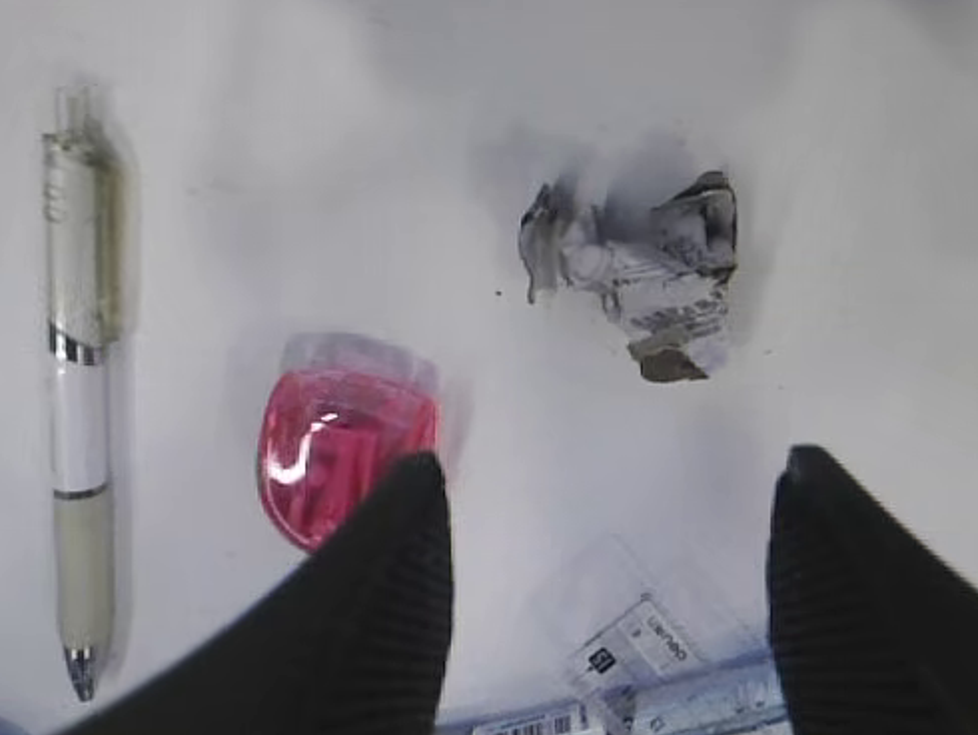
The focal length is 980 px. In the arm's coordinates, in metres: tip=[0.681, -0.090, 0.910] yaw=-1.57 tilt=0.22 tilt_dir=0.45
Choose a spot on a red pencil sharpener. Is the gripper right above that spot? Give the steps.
Red pencil sharpener: pixel (354, 408)
Spot straight below the gripper: (634, 295)
Gap right in the picture ~ -0.063 m
Gap up in the picture ~ -0.028 m
Picture right, in the arm's axes = (cos(yaw), sin(yaw)) = (cos(-1.57), sin(-1.57)) = (0.001, -1.000)
Picture up, in the arm's axes = (-sin(yaw), cos(yaw)) = (1.000, 0.001)
Move = gap right * picture right + gap up * picture up = -0.063 * (0.001, -1.000) + (-0.028) * (1.000, 0.001) = (-0.028, 0.063) m
New position = tip + move = (0.681, -0.090) + (-0.028, 0.063) = (0.653, -0.027) m
Length of the move = sqrt((-0.028)**2 + 0.063**2) = 0.069 m
Lined up (within 0.02 m)? 0.069 >= 0.02, so no
